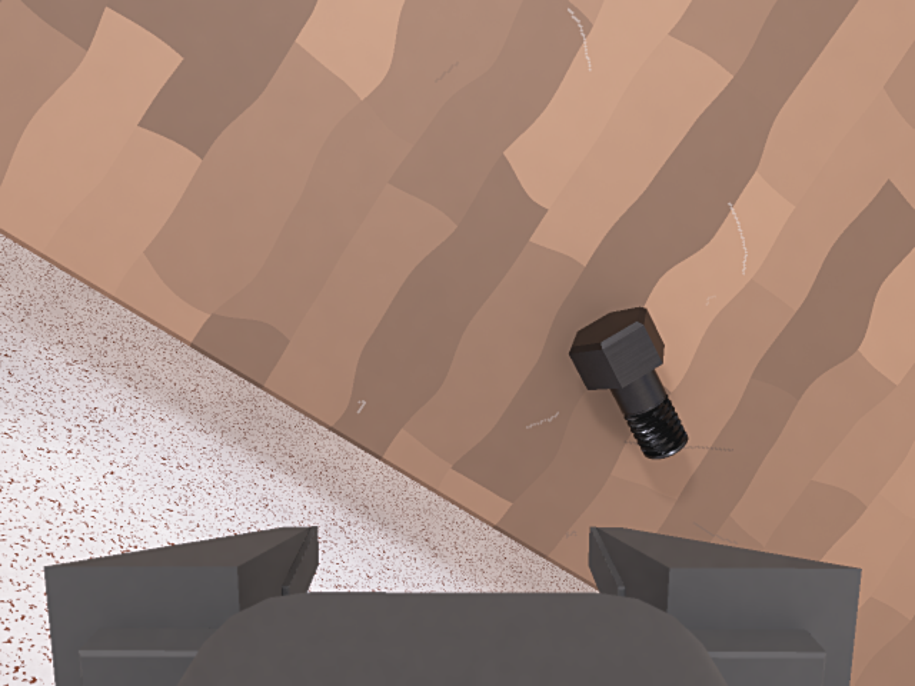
Prompt: Is the bolt positioned to the left or right of the gripper in this frame?
Response: right

Prompt: How far are you from the spot at pixel (862,206)? Measure from the fingertips. In metres, please. Digits only.
Response: 0.189

Prompt: how far left-right is the spot at pixel (884,67) relative to the hand
In metres, please.
Response: 0.143 right

Prompt: Looking at the gripper, is the spot at pixel (371,127) off to its left or its right?
Response: left

Prompt: Estimate how far from the lens the bolt is. In metres, please. Digits only.
Response: 0.201

